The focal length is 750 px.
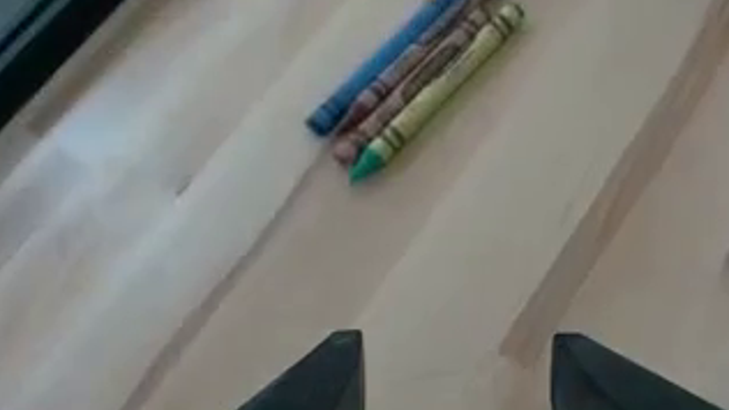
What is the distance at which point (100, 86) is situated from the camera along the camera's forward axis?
323 mm

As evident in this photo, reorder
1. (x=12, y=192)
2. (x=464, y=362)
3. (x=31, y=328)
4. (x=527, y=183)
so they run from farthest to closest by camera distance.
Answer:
(x=12, y=192) > (x=31, y=328) > (x=527, y=183) > (x=464, y=362)

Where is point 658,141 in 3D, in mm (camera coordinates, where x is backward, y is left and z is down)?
(-247, -98, -21)

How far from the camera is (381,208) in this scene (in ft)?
0.854

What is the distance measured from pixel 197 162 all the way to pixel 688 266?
17.9 cm

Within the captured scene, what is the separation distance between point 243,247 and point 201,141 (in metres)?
0.053

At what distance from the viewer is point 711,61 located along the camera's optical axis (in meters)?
0.257

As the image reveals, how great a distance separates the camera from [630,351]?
8.50 inches

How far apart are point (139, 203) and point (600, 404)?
0.234 meters

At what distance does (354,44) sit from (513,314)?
0.426ft

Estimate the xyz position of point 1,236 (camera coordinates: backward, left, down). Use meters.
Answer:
(-0.295, 0.142, 0.012)

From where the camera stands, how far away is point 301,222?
26.6 centimetres

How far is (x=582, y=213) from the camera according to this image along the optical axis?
24.1cm

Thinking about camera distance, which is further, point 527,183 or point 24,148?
point 24,148

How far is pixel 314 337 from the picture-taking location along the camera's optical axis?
0.243 metres

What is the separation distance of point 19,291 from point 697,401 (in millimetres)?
260

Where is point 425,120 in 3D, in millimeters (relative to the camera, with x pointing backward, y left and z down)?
(-271, -22, -30)

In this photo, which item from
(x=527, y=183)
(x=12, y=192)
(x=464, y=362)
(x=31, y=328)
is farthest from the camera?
(x=12, y=192)

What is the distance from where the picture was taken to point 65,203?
0.296 metres

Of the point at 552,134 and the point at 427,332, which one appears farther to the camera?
the point at 552,134

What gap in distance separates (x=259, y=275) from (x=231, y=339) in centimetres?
2.4

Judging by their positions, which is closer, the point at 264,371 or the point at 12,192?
the point at 264,371

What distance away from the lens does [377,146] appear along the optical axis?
0.867 feet
